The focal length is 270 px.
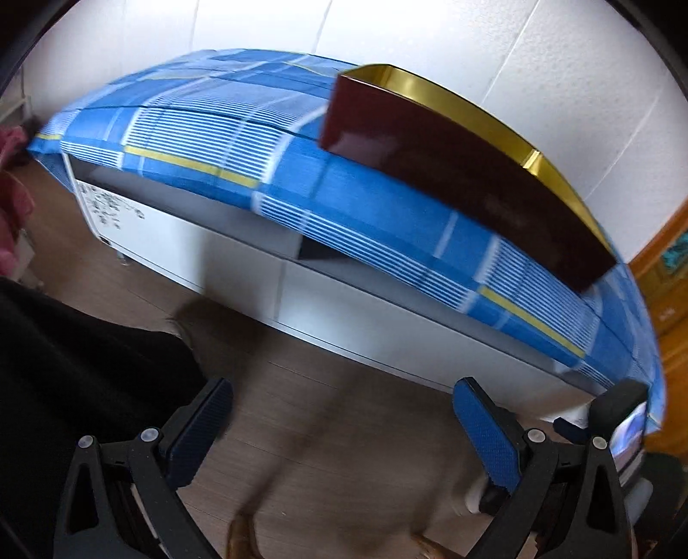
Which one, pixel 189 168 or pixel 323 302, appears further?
pixel 323 302

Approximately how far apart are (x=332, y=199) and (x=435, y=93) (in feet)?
0.982

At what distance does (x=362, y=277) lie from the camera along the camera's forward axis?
29.5cm

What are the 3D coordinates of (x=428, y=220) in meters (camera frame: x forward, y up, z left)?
(0.171, 0.053, -0.060)

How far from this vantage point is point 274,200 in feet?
0.574

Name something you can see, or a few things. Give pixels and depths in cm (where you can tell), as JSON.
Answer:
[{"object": "blue plaid cloth", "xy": [207, 129], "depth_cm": 16.1}, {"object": "wooden floor", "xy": [327, 396]}, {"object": "white table", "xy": [241, 267], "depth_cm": 33.2}, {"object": "box", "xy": [456, 181], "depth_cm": 14.8}]

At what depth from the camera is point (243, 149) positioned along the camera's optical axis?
0.165m

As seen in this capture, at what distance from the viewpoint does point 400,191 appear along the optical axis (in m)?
0.167

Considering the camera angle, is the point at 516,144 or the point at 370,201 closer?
the point at 370,201

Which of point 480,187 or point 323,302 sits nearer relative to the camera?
point 480,187

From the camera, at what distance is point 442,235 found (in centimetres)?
17.3

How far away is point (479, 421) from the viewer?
8.1 centimetres

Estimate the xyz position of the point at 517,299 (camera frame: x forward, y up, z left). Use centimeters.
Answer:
(18.0, -0.2, -14.3)

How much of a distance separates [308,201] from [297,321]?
0.259 m

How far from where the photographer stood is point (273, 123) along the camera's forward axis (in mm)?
164

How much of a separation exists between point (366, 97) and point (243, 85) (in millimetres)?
195

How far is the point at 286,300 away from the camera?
14.36 inches

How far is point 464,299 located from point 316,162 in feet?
0.484
